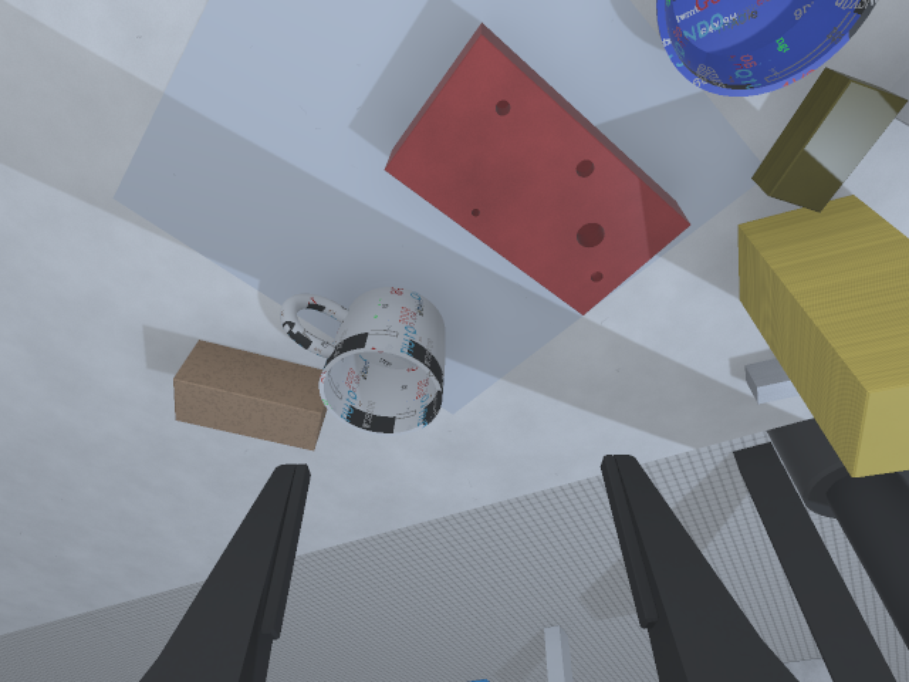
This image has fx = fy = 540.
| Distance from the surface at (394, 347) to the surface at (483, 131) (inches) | 5 |
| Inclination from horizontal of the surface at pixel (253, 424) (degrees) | 0 |
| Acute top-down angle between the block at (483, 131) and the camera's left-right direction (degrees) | 38 |
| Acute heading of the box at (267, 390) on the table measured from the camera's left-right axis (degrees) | 16 |
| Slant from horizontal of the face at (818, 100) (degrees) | 90 |
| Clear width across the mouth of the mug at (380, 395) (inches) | 3 |
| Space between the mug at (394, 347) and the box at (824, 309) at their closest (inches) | 8 |
